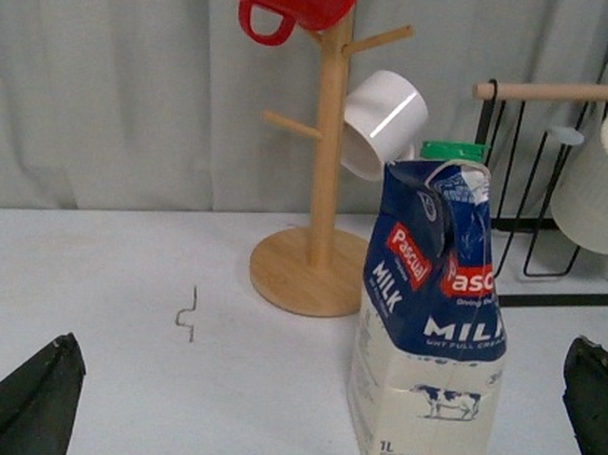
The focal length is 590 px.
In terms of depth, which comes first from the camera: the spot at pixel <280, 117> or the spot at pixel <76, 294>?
The spot at pixel <280, 117>

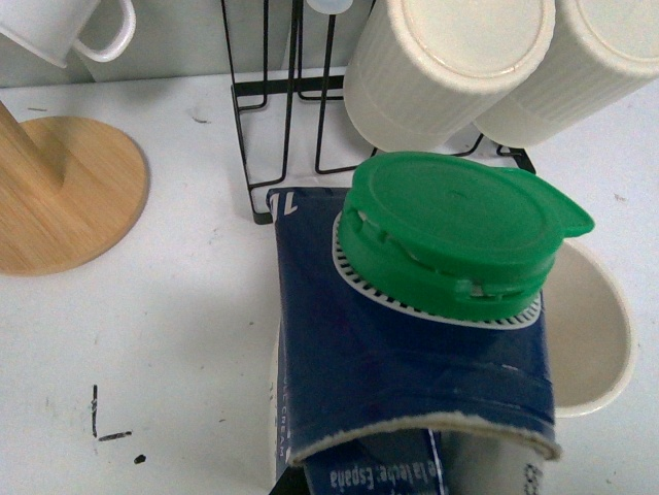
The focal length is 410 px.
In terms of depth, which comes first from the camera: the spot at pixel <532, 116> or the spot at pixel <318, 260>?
The spot at pixel <318, 260>

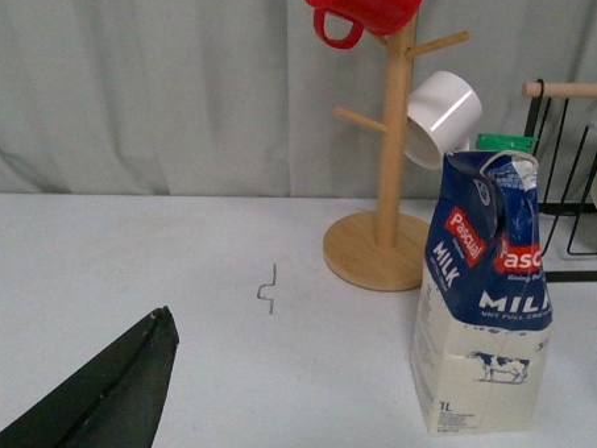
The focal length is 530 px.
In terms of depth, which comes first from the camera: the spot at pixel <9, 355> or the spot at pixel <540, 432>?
The spot at pixel <540, 432>

